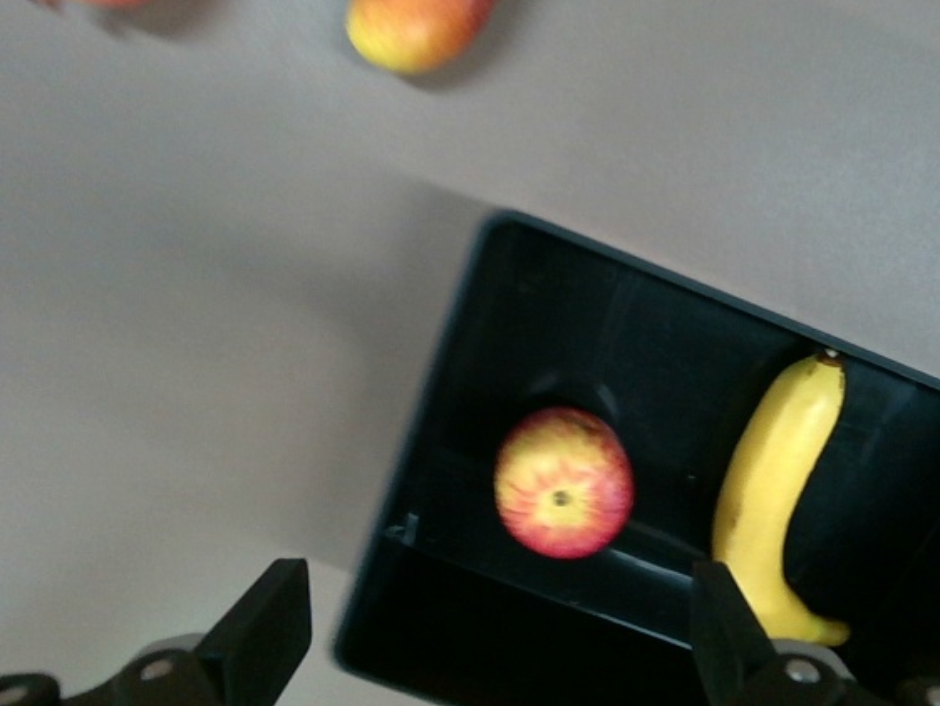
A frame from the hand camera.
the apple near (x=563, y=473) est. width ... 70mm
